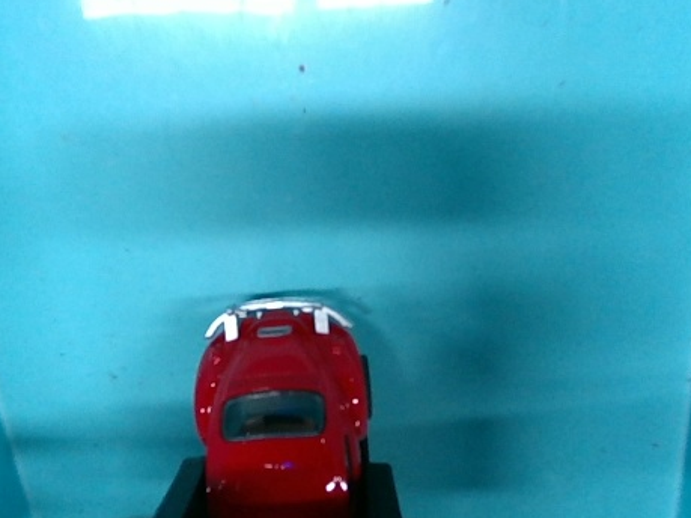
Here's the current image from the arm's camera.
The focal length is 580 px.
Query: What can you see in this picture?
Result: A red toy car with a silver bumper is between two dark gripper fingers, above a plain blue surface.
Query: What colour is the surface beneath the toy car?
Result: It is light blue.
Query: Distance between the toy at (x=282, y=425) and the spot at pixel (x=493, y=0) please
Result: 11.7cm.
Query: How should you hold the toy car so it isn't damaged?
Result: Gently, by its sides.
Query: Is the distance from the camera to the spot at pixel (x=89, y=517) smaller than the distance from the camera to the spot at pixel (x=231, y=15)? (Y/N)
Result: N.
